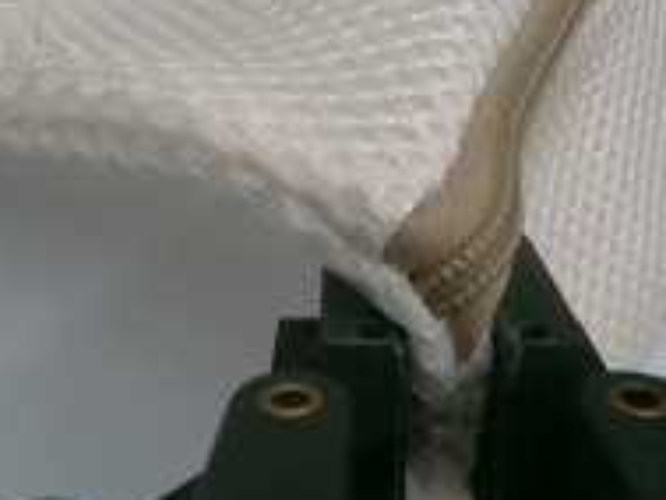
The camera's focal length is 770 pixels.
What depth does the camera see the spot at pixel (378, 117) at (centimetres)? No need to be exact. 9 centimetres
Distance of the spot at pixel (163, 198) from the lens (centimetres)? No need to be exact. 18 centimetres
Say the depth of the spot at pixel (1, 227). Use centimetres. No need to be exact. 18 centimetres
Checking: how far is the spot at pixel (19, 410) from my camera right now (centimetres)? No need to be exact. 15 centimetres
From where this photo was taken, how far away is the spot at pixel (269, 420) (centimetres)? No need to be exact. 7 centimetres
Depth to the spot at pixel (297, 325), please. Use centimetres. No need to be exact. 9 centimetres
Looking at this photo, what's the depth of the spot at pixel (301, 477) (centimetres)? No need to be exact. 6 centimetres
